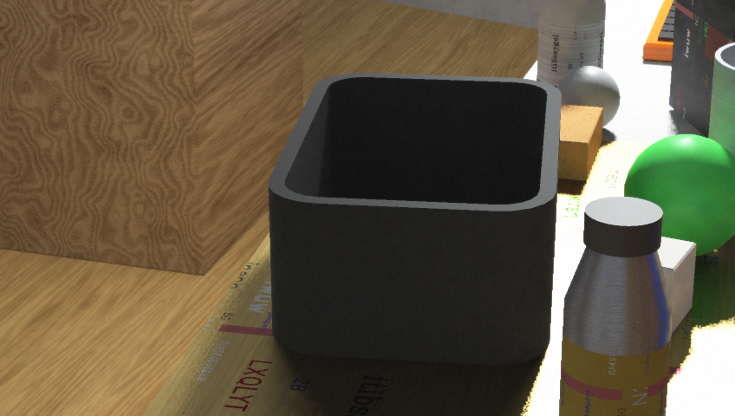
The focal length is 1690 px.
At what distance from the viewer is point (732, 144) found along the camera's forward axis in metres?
0.933

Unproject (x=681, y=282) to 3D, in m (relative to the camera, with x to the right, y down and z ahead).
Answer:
(0.156, 0.037, 0.835)

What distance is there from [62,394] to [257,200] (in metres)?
0.776

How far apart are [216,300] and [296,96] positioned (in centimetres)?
63.9

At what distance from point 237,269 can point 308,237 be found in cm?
241.4

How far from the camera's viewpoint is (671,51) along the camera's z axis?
125.2cm

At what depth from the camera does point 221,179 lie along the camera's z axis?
10.469 feet

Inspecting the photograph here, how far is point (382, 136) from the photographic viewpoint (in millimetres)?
975

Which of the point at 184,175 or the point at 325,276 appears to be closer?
the point at 325,276

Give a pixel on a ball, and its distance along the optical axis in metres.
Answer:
[591,90], 1.093 metres

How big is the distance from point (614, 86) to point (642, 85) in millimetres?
113

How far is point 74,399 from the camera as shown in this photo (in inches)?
107.37

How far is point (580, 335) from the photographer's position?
25.80 inches

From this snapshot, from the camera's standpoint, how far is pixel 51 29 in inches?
120.86

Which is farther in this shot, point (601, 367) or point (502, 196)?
point (502, 196)

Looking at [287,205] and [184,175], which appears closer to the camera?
[287,205]

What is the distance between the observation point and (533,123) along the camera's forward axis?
95.6 centimetres

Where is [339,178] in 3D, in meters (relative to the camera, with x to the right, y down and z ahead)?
(-0.016, -0.017, 0.980)
